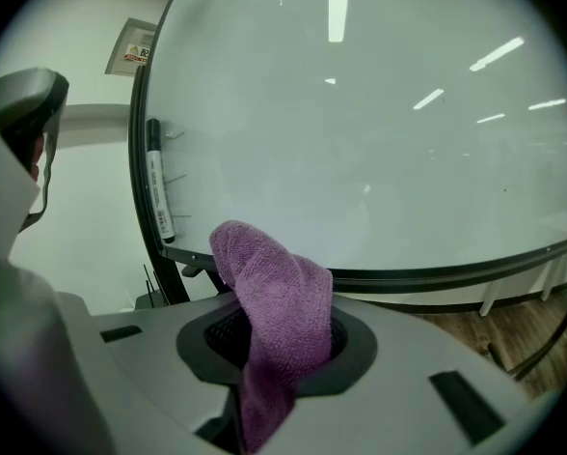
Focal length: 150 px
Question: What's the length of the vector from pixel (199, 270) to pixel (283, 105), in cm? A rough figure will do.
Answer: about 61 cm

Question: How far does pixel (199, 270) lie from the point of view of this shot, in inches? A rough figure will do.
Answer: about 21 in

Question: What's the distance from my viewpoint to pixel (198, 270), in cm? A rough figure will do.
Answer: about 52 cm

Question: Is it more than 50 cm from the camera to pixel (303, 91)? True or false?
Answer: false

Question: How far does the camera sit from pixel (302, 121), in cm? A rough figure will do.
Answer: about 21 cm

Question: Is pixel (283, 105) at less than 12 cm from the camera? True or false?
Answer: false

